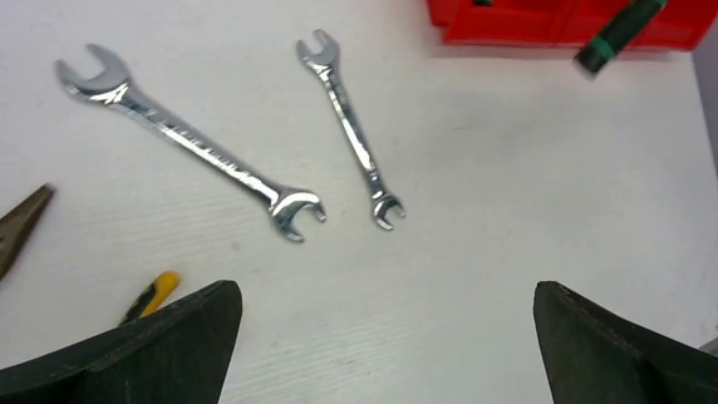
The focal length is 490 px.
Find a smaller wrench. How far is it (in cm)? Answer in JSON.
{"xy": [355, 136], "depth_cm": 35.7}
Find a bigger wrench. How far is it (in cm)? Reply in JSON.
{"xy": [190, 143], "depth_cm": 29.7}
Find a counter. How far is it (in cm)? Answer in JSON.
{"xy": [529, 244], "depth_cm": 43.6}
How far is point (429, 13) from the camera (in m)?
0.400
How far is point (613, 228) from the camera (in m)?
0.501
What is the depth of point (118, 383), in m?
0.088
